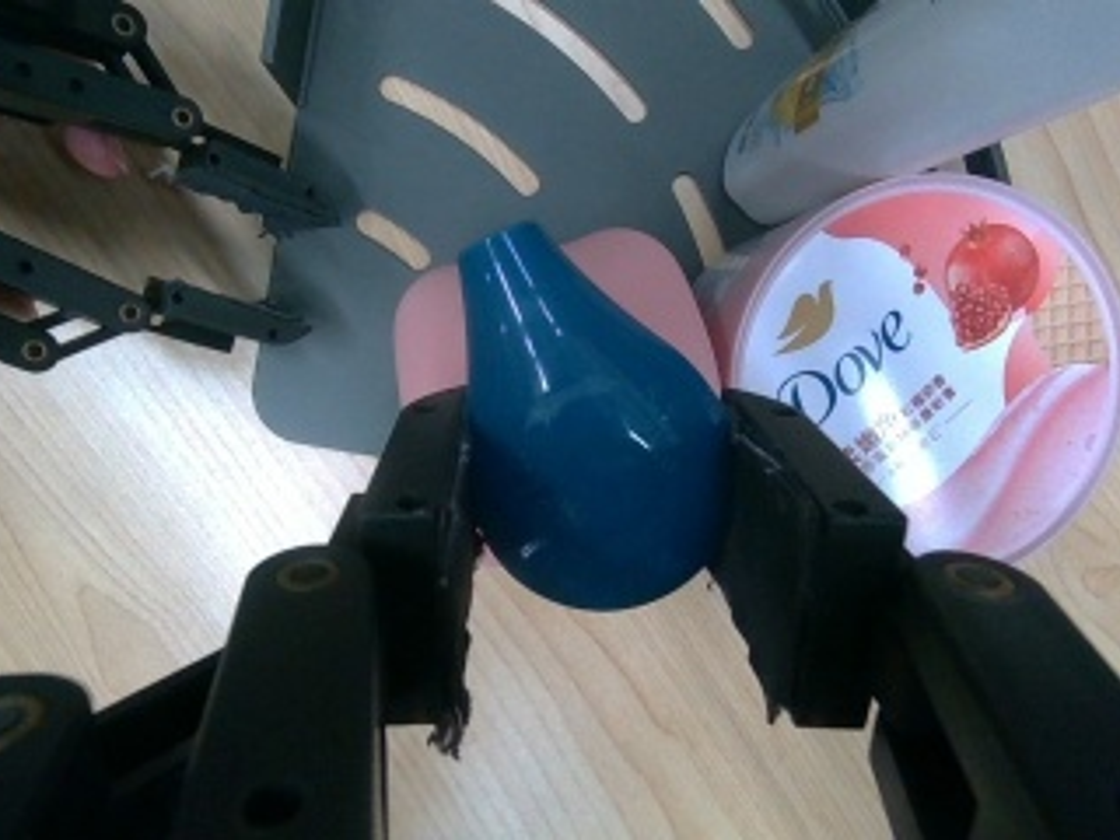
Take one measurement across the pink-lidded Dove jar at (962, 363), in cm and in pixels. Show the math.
True size: about 9.4 cm
Edges: (802, 218), (1093, 481)
Size in pixels = sqrt((1093 - 802)^2 + (481 - 218)^2) = 392 px
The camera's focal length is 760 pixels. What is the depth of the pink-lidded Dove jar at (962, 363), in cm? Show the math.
Depth = focal length * true size / size in pixels = 760 * 9.4 / 392 = 18.2 cm
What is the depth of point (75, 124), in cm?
17.8
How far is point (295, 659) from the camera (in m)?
0.061
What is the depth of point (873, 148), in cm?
16.2
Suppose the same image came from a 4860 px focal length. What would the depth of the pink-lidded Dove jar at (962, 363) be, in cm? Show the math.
Depth = focal length * true size / size in pixels = 4860 * 9.4 / 392 = 116.5 cm
